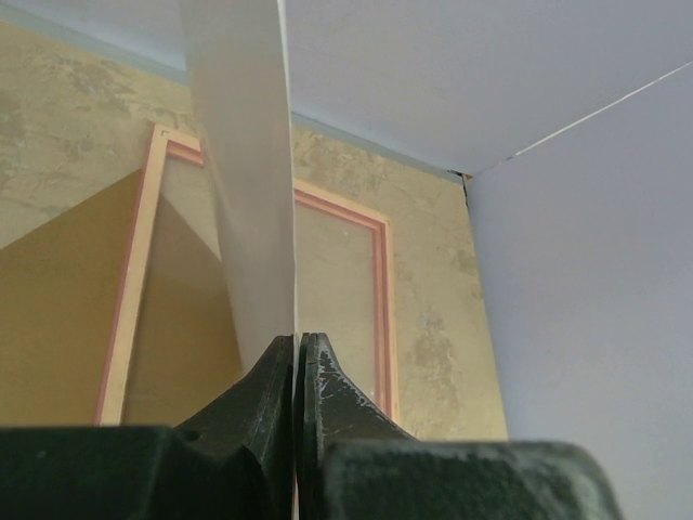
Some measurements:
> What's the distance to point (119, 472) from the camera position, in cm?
3.2 cm from the camera.
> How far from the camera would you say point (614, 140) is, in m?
Roughly 0.699 m from the viewpoint.
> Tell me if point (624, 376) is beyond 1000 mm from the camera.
No.
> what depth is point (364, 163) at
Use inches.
It's about 27.1 in away.
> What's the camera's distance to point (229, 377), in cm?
Estimated at 45.5 cm.
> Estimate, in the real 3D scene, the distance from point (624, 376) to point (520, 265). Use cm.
Roughly 22.4 cm in a straight line.
